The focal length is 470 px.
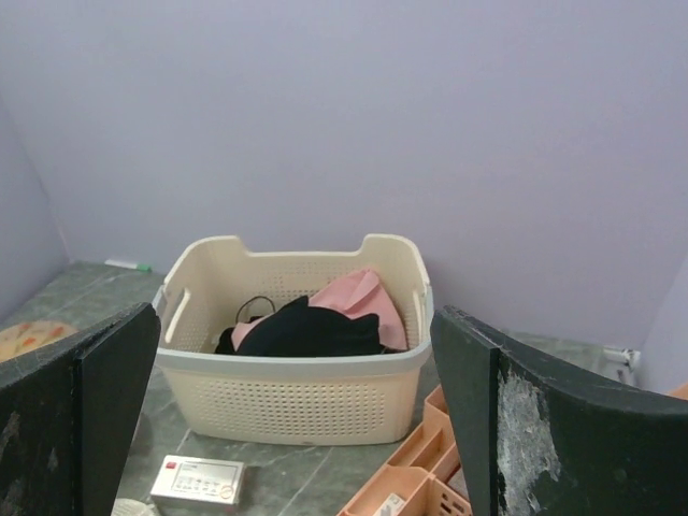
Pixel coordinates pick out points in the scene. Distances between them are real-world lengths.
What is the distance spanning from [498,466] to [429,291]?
0.541 metres

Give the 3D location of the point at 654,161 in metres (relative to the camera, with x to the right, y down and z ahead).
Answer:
(0.406, -0.127, 0.637)

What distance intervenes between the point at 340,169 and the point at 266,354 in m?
0.327

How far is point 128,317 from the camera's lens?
0.414 ft

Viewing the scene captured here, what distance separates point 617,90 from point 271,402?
0.586 metres

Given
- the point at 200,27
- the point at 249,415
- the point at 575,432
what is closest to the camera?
the point at 575,432

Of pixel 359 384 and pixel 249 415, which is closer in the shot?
pixel 359 384

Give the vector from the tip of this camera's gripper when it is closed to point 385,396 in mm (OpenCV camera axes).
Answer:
(66, 153, 433)

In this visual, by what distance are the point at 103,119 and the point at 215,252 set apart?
0.351 meters

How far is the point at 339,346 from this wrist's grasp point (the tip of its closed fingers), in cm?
51.2

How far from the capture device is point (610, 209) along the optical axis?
0.687m

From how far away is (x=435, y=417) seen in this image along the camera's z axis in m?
0.615

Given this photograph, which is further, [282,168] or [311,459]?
[282,168]

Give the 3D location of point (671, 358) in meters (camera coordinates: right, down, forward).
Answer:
(0.463, 0.143, 0.690)

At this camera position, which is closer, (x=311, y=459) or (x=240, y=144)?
(x=311, y=459)

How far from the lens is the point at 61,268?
1.056 meters

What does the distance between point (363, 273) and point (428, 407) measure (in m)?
0.240

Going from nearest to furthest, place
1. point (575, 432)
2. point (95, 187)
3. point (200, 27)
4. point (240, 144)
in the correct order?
1. point (575, 432)
2. point (200, 27)
3. point (240, 144)
4. point (95, 187)

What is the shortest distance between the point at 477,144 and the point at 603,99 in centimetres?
16.1

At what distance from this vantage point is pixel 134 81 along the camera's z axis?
30.47 inches

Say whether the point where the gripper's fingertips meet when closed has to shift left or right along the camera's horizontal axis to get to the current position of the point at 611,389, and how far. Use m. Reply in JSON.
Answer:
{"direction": "right", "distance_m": 0.060}

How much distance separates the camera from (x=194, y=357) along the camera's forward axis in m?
0.544

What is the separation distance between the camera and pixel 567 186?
2.250ft

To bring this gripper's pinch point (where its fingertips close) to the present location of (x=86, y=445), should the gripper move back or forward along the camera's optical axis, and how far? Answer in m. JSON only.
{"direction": "back", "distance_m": 0.051}

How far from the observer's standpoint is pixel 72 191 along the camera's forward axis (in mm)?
963

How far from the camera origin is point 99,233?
1.013 m

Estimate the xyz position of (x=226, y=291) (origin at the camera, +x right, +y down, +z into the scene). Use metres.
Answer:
(-0.206, 0.059, 0.799)
